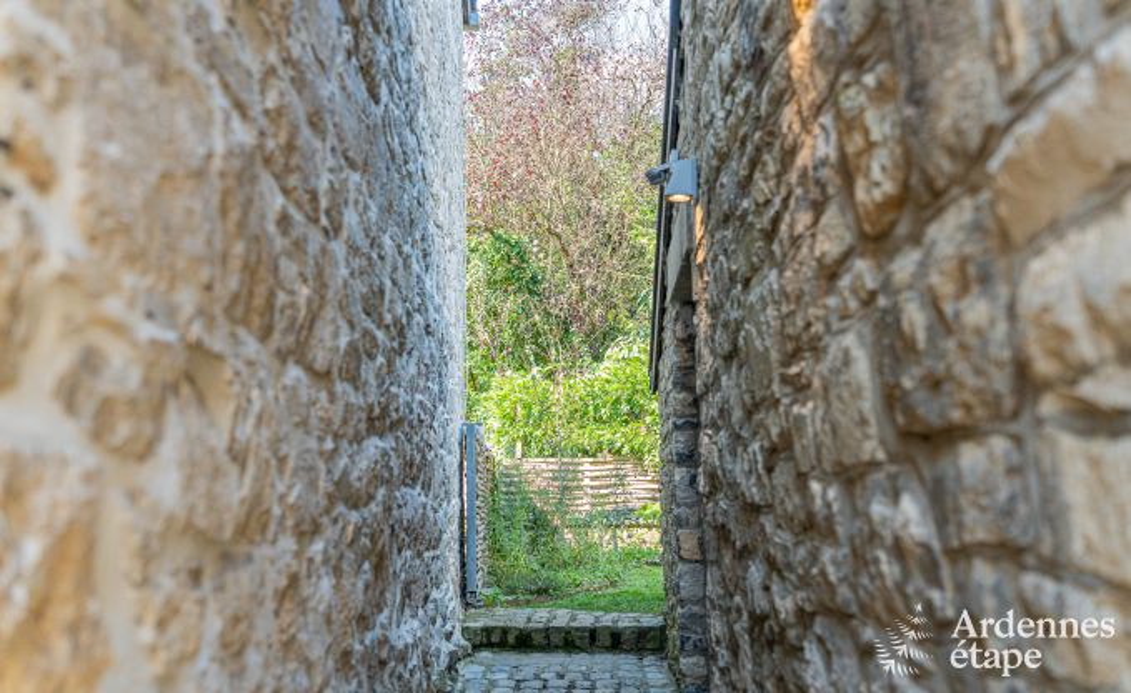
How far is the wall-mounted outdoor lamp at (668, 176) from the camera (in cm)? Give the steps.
Endpoints: (644, 175), (697, 175)
Physical size ≈ 22.9 cm
Size in the image = 697 − 644 = 53 px
Focal length ≈ 930 px
Depth = focal length × physical size ÷ size in the image = 930 × 22.9 ÷ 53 = 401.8 cm
